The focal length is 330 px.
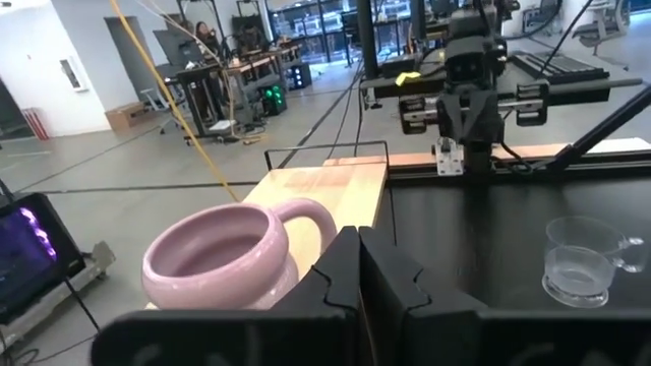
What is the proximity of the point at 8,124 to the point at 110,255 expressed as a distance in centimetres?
565.6

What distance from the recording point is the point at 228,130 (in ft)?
15.200

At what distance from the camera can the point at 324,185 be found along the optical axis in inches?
18.76

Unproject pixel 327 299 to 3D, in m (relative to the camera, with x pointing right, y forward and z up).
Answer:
(0.000, 0.061, -0.021)

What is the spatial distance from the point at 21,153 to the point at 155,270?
718.8cm

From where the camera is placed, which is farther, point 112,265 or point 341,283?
point 112,265

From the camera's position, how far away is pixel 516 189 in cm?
63.8

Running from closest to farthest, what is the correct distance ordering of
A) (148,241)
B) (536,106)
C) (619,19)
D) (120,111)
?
(536,106)
(148,241)
(619,19)
(120,111)

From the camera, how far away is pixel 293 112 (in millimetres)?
5197

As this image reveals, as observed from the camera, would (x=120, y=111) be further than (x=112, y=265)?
Yes

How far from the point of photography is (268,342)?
0.117 feet

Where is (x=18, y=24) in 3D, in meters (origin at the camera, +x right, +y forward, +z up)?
(-4.796, 5.074, 2.505)

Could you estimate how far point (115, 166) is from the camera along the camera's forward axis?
4374 millimetres

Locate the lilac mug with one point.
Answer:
(229,253)

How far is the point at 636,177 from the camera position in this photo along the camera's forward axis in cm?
59.9

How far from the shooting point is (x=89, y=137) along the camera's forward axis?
5.747 m

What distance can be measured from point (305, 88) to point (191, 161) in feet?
8.853

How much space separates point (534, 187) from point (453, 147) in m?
0.229
